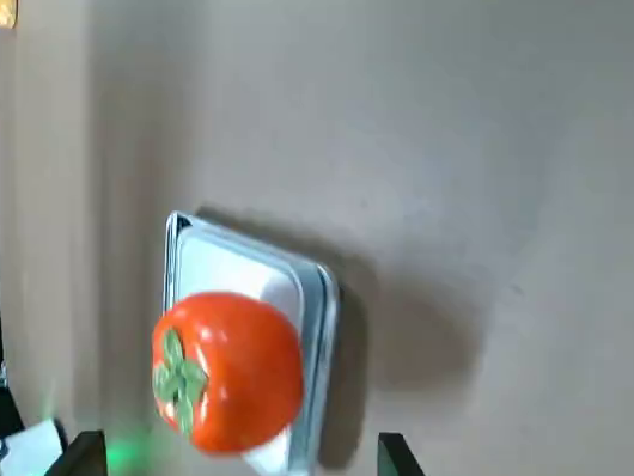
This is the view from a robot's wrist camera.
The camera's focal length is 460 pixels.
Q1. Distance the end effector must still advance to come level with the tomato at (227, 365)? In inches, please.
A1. 2.1 inches

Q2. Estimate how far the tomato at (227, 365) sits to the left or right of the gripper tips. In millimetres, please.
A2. left: 11 millimetres

